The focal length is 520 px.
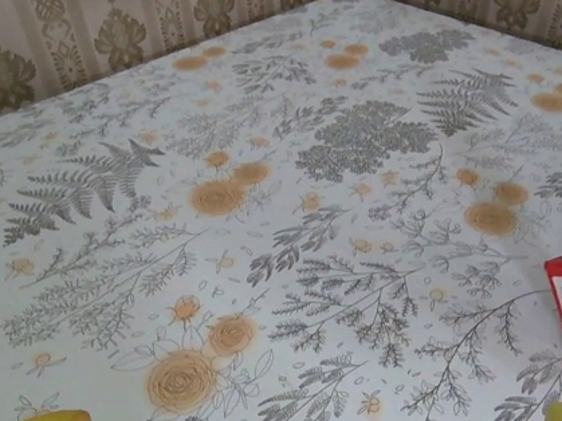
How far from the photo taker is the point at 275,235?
1.306ft

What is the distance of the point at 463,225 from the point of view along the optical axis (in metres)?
0.397

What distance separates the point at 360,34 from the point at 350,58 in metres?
0.078

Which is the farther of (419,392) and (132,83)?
(132,83)

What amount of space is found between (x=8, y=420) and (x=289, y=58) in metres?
0.491

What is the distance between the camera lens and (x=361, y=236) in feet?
1.287

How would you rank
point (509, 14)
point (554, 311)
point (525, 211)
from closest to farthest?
point (554, 311), point (525, 211), point (509, 14)

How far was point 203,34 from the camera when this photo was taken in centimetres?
72.3

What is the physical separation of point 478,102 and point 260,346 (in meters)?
0.371

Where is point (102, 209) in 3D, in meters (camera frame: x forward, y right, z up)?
(0.431, -0.144, 0.000)

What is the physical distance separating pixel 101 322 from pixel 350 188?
0.724 feet

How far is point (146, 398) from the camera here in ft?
0.970

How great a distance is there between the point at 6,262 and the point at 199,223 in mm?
142

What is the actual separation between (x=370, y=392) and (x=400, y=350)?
0.114 ft

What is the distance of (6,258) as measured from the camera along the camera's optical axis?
0.392 meters

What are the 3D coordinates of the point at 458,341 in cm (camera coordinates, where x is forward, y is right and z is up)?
(31.4, 11.0, -8.1)

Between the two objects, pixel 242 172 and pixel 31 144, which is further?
pixel 31 144

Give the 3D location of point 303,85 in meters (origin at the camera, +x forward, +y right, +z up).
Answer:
(0.588, 0.026, 0.138)

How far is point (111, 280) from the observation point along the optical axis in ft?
1.212

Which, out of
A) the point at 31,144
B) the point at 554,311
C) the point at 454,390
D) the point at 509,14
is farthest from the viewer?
the point at 509,14

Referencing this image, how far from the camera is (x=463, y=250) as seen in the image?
0.376m

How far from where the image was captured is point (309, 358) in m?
0.311

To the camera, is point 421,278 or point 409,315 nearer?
point 409,315
